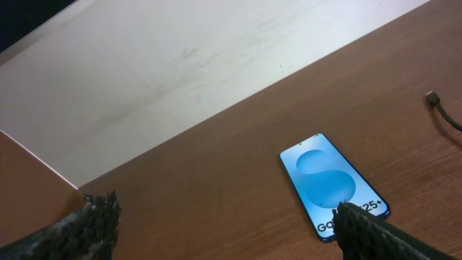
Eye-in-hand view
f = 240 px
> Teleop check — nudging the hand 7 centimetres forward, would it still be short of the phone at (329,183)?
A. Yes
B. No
A
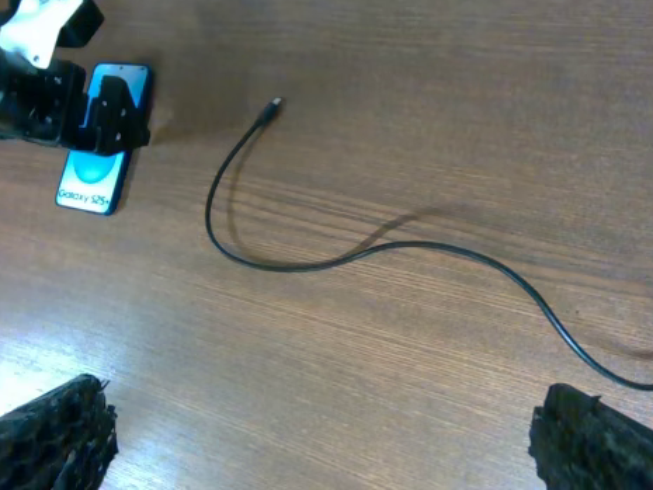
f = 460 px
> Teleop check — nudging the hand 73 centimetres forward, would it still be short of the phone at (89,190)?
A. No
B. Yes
A
